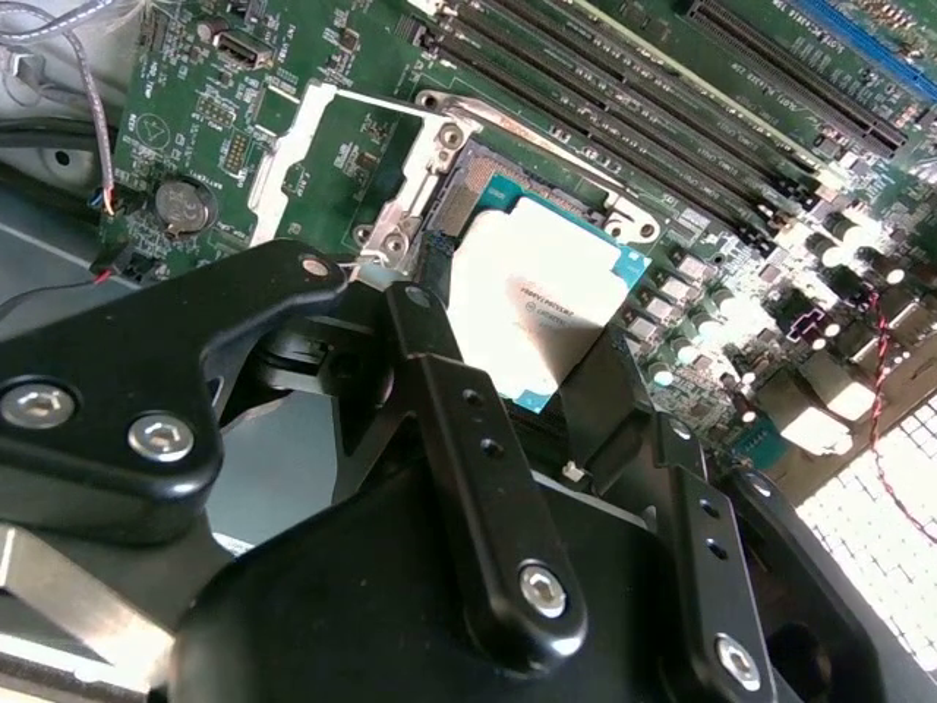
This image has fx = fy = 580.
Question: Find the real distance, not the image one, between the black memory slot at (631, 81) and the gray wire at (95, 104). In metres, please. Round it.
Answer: 0.18

